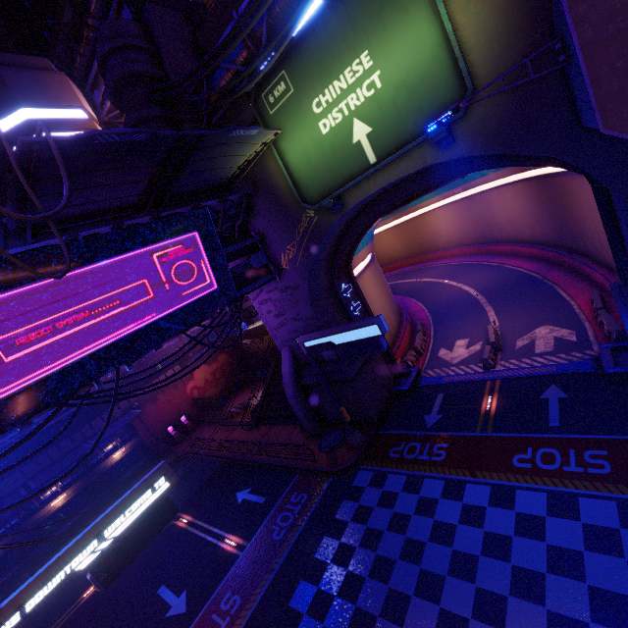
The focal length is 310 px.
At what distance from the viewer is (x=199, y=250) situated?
44.5ft

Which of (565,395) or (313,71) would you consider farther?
(565,395)

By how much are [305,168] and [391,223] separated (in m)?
44.7

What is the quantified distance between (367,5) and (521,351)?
18612 millimetres

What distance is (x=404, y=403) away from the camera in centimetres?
1997

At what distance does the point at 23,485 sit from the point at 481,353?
3549 centimetres

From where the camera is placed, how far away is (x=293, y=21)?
36.0 feet

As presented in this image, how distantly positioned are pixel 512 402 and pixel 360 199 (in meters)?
12.5

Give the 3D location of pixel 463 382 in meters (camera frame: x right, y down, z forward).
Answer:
(9.05, 4.12, 18.98)

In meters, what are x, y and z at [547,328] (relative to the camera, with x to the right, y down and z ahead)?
(14.77, 0.90, 19.91)

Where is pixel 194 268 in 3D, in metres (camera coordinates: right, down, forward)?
(-5.09, -1.95, 13.41)

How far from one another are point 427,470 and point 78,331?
15080mm

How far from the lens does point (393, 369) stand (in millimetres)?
22969

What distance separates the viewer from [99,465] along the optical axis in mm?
27969

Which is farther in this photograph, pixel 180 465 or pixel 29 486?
pixel 180 465

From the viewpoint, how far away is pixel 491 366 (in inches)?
741

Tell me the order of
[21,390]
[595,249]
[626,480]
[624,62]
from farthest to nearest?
[595,249]
[626,480]
[21,390]
[624,62]

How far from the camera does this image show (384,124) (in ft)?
37.4

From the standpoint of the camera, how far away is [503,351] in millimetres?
19875

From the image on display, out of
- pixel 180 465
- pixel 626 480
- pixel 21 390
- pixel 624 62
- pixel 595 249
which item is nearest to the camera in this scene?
pixel 624 62

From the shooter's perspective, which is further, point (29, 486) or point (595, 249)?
point (29, 486)

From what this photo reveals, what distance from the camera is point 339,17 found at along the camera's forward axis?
35.0ft

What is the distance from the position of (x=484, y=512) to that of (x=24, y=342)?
53.1 feet
